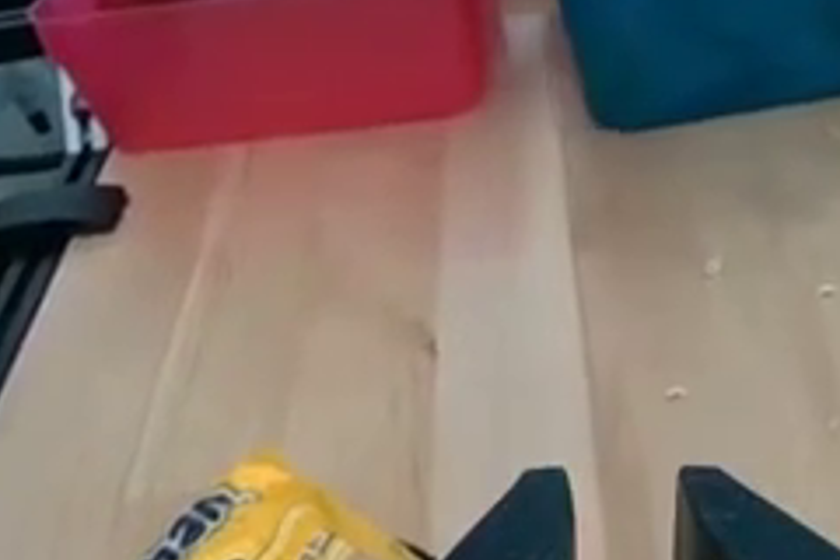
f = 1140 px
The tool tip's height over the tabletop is 5.9 inches.
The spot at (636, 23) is 1.7 inches above the tabletop.
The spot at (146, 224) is 0.0 inches above the tabletop.
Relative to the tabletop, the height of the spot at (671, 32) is 1.5 inches.
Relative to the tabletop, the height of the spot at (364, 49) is 1.4 inches.
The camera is 9.2 inches above the tabletop.
